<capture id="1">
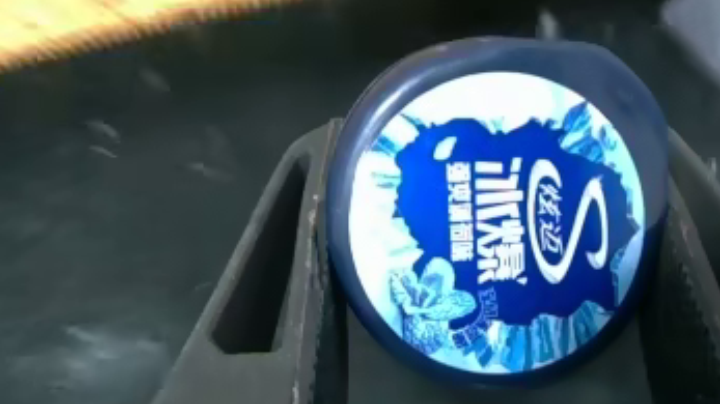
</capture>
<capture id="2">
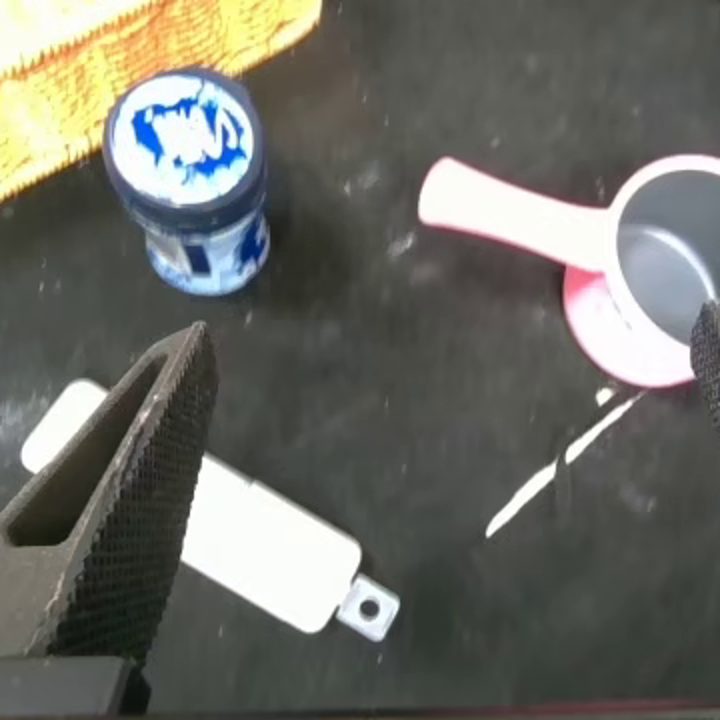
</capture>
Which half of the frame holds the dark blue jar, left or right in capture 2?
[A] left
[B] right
[A]
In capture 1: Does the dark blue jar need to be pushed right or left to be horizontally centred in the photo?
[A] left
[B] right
[A]
